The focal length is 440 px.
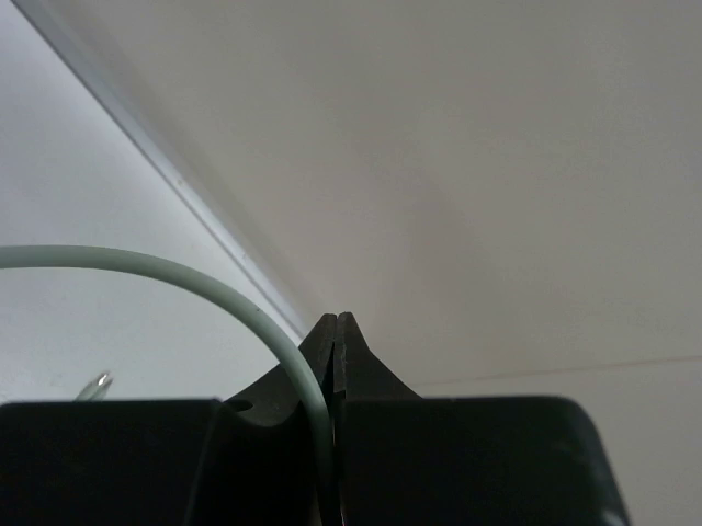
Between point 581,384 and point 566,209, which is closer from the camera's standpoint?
point 566,209

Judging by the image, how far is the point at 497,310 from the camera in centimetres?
53.7

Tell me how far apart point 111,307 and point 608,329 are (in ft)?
1.80

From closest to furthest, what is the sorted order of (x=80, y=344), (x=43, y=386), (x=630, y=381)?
(x=43, y=386), (x=80, y=344), (x=630, y=381)

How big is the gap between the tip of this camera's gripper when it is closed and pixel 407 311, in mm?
455

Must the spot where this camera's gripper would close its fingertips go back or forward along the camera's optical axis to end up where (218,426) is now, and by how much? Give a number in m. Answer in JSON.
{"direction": "back", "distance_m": 0.115}

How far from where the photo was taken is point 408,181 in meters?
0.46

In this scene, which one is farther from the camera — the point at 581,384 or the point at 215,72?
the point at 581,384

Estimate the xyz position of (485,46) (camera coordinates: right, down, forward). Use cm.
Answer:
(10.9, -18.2, 35.5)

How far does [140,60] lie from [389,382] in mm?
532

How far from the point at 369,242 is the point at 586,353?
304 mm

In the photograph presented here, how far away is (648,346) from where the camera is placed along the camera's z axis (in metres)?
0.50

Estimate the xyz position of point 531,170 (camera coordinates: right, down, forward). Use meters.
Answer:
(0.169, -0.091, 0.410)

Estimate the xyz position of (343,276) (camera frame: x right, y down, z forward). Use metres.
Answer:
(-0.013, 0.014, 0.594)

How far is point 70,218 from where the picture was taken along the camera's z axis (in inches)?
17.09

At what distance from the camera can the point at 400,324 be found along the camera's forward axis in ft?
2.02

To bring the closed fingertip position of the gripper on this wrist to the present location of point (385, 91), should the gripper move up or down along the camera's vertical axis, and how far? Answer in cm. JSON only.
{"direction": "up", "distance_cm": 18.5}

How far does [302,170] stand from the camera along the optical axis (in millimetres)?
501

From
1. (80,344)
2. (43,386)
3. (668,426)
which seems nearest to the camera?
(43,386)

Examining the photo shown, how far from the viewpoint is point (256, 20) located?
0.41 meters

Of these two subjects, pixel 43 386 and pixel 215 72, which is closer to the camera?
pixel 43 386

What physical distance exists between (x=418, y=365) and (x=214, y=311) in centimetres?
31.4

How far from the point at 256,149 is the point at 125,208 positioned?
16.0 centimetres

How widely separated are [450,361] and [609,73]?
1.368ft

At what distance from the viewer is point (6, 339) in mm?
370

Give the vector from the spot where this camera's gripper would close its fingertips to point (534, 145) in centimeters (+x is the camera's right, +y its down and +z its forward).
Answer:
(17.1, -13.0, 24.4)

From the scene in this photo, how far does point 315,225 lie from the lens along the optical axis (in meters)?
0.55
